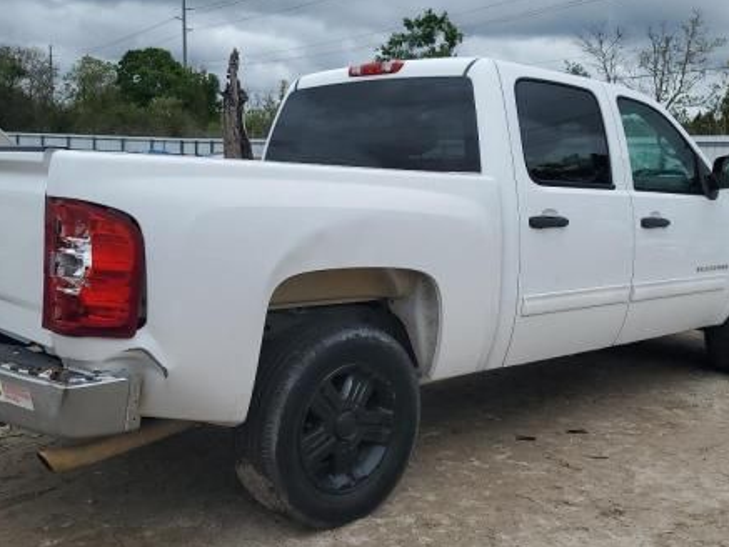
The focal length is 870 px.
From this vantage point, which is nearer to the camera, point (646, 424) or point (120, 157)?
point (120, 157)

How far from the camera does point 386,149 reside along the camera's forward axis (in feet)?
13.9

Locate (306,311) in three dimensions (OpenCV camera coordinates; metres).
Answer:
(-0.23, 0.15, 3.47)

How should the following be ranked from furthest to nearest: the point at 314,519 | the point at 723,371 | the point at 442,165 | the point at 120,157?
the point at 723,371 > the point at 442,165 > the point at 314,519 > the point at 120,157

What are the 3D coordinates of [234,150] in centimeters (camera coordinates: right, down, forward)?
(-108, -102, 722)

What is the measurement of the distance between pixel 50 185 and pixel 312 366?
1104mm

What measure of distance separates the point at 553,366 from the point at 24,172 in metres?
4.28

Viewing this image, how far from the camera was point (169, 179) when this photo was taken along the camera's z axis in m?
2.79

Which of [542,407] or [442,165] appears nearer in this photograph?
[442,165]

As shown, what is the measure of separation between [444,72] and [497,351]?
1341 millimetres

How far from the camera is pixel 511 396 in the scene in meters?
5.48

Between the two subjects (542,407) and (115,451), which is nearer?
(115,451)

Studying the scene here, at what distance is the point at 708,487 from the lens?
4020 millimetres

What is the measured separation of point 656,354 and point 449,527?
377 cm

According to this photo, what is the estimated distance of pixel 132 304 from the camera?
8.97 feet

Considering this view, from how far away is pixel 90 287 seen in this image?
2.71m

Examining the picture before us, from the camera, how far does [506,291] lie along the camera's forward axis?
393cm

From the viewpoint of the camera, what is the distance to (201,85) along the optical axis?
65785 millimetres

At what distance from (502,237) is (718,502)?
4.99 ft

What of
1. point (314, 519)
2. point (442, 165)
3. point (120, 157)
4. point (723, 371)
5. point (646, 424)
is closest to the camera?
point (120, 157)

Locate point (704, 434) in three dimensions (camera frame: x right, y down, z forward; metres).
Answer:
(1.89, 0.90, 4.81)

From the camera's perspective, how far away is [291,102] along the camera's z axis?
193 inches

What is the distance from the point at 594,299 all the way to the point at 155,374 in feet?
8.14
